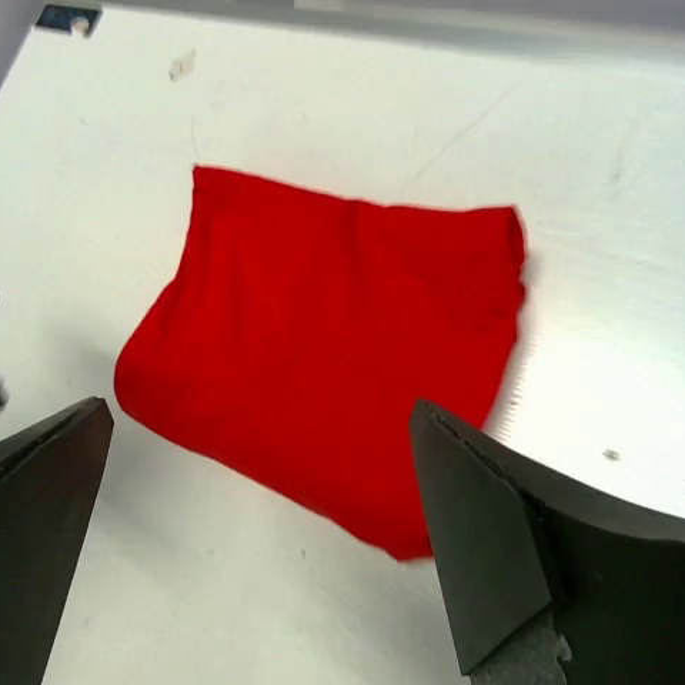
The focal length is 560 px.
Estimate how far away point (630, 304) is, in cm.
30.9
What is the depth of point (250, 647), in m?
0.36
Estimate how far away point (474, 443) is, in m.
0.11
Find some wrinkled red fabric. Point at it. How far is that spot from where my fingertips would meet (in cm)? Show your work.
Where the fingertips would meet: at (259, 413), depth ≈ 14.9 cm
Wrinkled red fabric: at (316, 313), depth ≈ 36.9 cm
Forward = object depth − fingertip depth = 36.9 − 14.9 = 22.0 cm
Right of the fingertips ≈ 2.8 cm
Down from the fingertips ≈ -4.1 cm
Distance = √(forward² + right² + down²) = √(22.0² + 2.8² + (-4.1)²) = 22.6 cm
